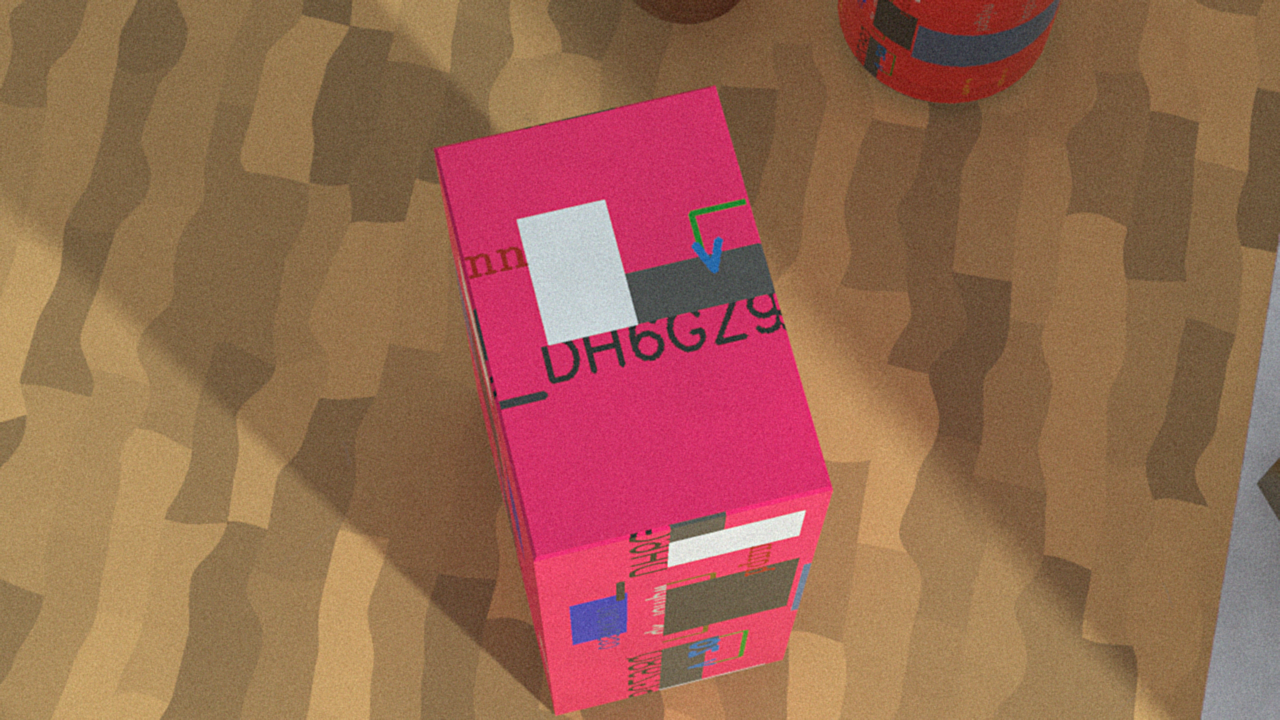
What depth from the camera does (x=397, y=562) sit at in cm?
65.8

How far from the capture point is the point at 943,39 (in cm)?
66.5

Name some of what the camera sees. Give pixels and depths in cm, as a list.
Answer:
- box (636, 394): 49.9 cm

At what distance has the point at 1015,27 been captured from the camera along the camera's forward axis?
0.663 metres

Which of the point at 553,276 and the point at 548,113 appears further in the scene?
the point at 548,113

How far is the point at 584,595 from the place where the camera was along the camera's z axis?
52.4 centimetres

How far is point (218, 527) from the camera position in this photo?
66.1 cm

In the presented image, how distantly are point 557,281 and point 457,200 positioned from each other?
0.097 feet

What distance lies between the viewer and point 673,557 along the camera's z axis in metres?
0.512

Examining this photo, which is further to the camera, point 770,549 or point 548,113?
point 548,113

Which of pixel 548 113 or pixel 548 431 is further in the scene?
pixel 548 113

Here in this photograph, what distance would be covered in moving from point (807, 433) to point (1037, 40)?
23.5 cm

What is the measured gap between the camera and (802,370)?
0.678 m

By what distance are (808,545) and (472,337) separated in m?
0.102

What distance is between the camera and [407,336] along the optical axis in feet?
2.234

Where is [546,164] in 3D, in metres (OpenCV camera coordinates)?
(-0.021, -0.044, 0.517)

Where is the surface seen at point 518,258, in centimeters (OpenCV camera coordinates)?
(-2.7, -2.2, 50.9)

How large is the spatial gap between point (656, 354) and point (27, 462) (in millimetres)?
246
